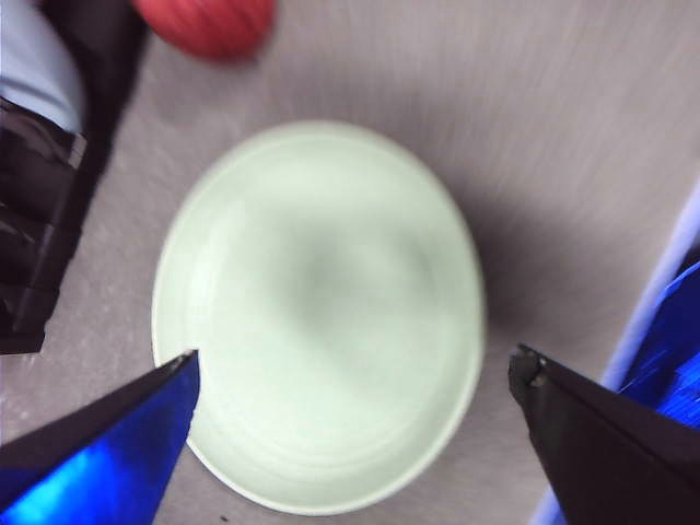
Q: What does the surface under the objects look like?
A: It is a plain grey surface.
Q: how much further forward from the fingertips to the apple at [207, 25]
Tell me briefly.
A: Estimated 7.6 inches.
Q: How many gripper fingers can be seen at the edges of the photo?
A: Two gripper fingers can be seen.
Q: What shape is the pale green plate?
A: Round
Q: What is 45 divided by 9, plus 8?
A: Thirteen
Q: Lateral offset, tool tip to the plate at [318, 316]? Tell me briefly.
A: 0.9 inches left, approximately.
